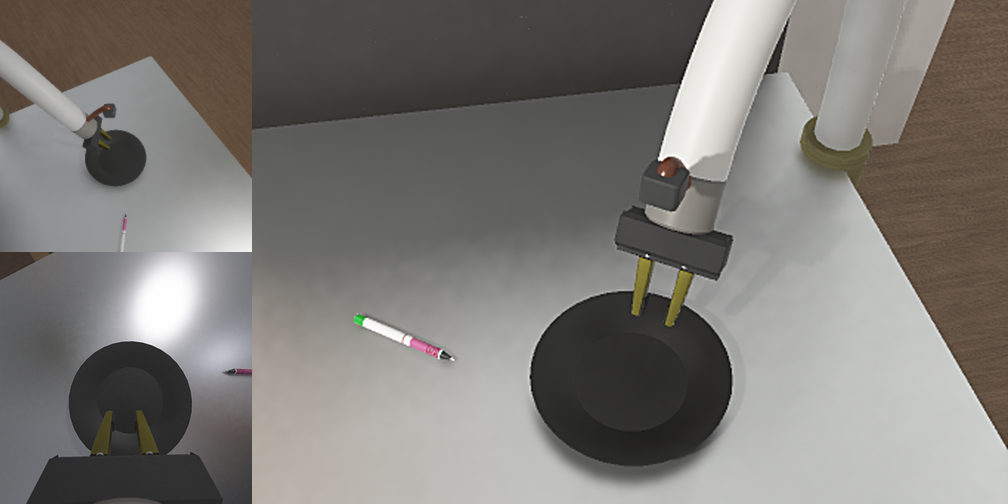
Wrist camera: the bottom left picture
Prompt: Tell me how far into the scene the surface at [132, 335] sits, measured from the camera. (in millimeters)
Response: Approximately 269 millimeters.

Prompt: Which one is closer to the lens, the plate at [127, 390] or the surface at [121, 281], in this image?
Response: The plate at [127, 390], by the look of it.

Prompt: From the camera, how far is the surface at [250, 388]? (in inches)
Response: Approximately 10 inches.

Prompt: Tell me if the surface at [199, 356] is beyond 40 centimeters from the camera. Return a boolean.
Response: false

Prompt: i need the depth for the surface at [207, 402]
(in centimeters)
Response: About 25 centimeters.

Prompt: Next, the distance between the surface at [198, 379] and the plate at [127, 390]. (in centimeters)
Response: roughly 13 centimeters

